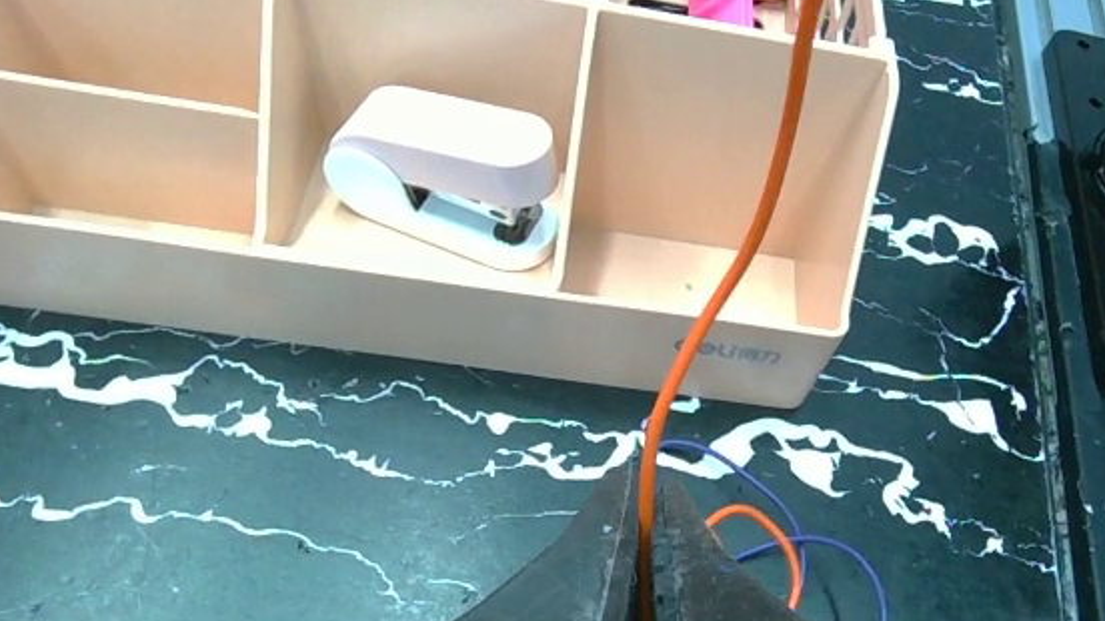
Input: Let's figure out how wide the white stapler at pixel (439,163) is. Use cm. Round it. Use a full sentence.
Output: Measured across, the white stapler at pixel (439,163) comes to 4 centimetres.
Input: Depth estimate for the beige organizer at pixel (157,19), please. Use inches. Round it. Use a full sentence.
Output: The estimated depth of the beige organizer at pixel (157,19) from the camera is 9 inches.
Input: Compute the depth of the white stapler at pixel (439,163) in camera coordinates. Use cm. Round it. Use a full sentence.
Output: Measured from the camera, the white stapler at pixel (439,163) is 23 centimetres away.
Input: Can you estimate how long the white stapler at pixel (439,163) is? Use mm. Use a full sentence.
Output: In real life, the white stapler at pixel (439,163) is about 63 millimetres long.
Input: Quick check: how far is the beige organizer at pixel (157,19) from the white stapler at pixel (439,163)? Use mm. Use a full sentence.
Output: In the real scene, the beige organizer at pixel (157,19) and the white stapler at pixel (439,163) are separated by 90 millimetres, point to point.
